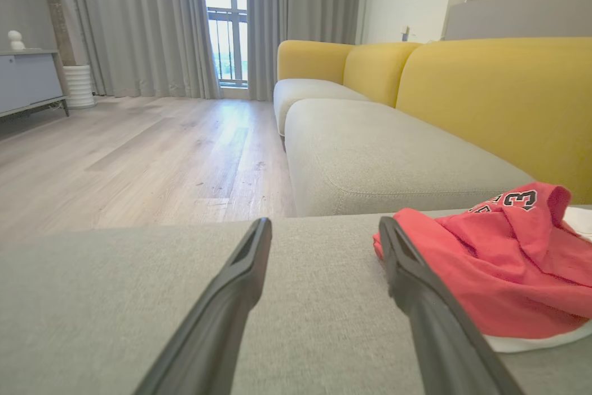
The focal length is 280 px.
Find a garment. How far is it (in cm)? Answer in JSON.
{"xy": [526, 271], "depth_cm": 21.2}
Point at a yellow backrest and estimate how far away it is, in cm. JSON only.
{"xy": [543, 107], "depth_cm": 70.6}
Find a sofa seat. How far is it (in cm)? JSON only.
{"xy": [380, 152], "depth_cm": 67.3}
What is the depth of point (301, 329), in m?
0.21
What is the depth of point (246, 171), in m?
1.42
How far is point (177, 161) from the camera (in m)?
1.48
